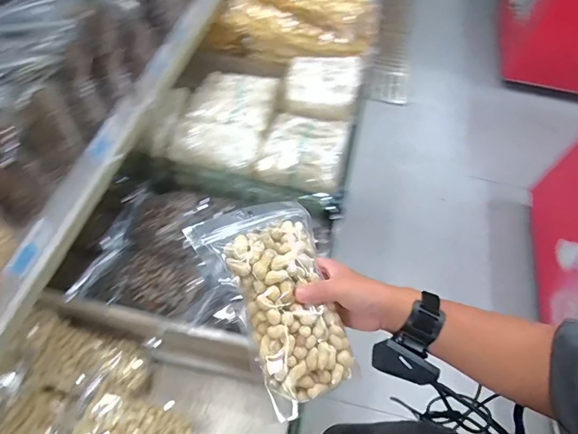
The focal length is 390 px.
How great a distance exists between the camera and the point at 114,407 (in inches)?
25.42

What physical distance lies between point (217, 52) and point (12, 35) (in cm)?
62.7

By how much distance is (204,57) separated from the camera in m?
1.05

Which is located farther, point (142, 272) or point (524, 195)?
point (524, 195)

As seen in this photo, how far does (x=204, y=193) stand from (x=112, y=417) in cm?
46.8

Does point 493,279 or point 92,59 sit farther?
point 493,279

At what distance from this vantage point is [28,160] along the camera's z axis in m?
0.50

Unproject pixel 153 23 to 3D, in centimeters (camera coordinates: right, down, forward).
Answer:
(-25.3, -36.2, 72.5)

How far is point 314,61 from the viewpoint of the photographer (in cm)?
95.9

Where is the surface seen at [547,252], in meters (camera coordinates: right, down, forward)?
(1.034, 0.140, 1.548)

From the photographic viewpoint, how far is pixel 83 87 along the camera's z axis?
0.57 m

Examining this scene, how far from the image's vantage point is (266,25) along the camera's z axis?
3.219 ft

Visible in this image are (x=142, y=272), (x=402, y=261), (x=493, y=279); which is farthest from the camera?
(x=402, y=261)

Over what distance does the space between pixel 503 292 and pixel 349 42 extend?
123.5 cm

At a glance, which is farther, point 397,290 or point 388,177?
point 388,177

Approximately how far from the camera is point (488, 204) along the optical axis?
1.78m

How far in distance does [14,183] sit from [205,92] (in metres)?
0.59

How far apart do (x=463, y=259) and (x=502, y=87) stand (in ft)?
3.61

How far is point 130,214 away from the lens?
2.630 feet

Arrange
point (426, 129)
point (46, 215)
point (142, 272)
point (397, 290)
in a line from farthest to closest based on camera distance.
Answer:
point (426, 129), point (142, 272), point (46, 215), point (397, 290)

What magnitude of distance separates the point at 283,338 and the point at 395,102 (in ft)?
6.80

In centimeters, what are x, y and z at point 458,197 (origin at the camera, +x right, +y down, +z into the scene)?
(77.5, -8.9, 177.4)

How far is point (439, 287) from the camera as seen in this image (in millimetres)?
1793
